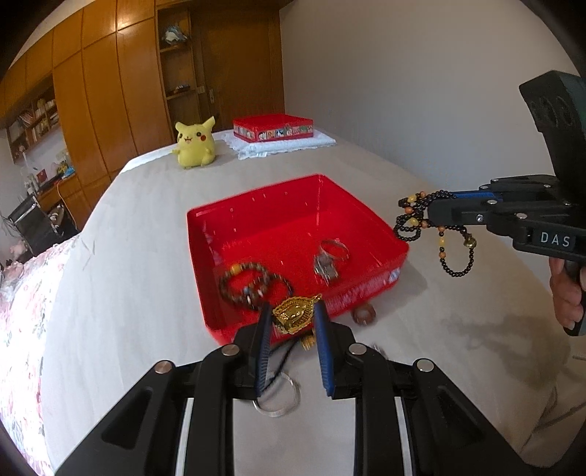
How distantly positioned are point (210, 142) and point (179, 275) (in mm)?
477

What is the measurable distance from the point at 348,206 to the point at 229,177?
1.148 ft

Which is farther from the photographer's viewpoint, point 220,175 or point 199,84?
point 199,84

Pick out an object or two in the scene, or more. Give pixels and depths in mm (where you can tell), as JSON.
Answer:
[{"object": "black bead necklace", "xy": [442, 254]}, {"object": "metal ring", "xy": [277, 401]}, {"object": "red tray", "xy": [395, 245], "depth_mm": 275}, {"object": "brown bead bracelet", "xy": [252, 283]}, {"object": "red tin", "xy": [274, 126], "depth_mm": 677}, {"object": "gold pendant", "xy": [293, 312], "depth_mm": 117}]

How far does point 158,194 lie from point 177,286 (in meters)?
0.356

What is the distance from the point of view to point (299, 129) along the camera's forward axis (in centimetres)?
72.9

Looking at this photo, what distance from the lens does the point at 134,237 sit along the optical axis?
1.267ft

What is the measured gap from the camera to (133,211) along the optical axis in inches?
18.41

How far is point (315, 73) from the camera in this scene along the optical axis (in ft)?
5.066

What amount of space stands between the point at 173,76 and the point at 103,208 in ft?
6.034

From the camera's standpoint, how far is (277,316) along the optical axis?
11.5 cm

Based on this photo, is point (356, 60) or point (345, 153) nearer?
point (345, 153)

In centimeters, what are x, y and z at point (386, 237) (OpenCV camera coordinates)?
(12.8, -1.6, 28.8)

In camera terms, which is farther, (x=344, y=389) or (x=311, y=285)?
(x=311, y=285)

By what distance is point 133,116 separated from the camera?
4.362 ft

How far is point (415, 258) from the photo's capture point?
1.056ft

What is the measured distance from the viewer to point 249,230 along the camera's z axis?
0.383m

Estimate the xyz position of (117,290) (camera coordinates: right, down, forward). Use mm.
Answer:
(-295, 68, 289)
